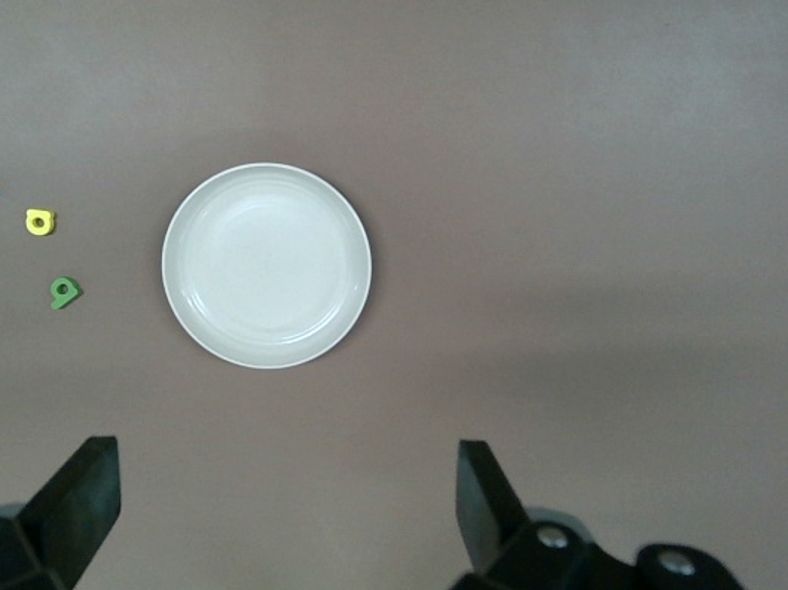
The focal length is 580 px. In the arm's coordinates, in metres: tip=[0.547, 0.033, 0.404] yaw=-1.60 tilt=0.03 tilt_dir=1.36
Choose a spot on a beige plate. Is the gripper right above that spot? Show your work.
Beige plate: pixel (268, 266)
Spot straight below the gripper: (329, 258)
Offset right in the picture ≈ -0.060 m
Offset up in the picture ≈ -0.008 m
Picture right, in the arm's axes = (cos(yaw), sin(yaw)) = (cos(-1.60), sin(-1.60)) = (-0.029, -1.000)
Picture up, in the arm's axes = (-sin(yaw), cos(yaw)) = (1.000, -0.029)
Move = offset right · picture right + offset up · picture up = -0.060 · (-0.029, -1.000) + (-0.008) · (1.000, -0.029) = (-0.006, 0.060) m
New position = tip + move = (0.547, 0.033) + (-0.006, 0.060) = (0.541, 0.093) m
Distance to move = √((-0.006)² + 0.060²) = 0.060 m
Lined up (within 0.02 m)? 0.060 ≥ 0.02, so no
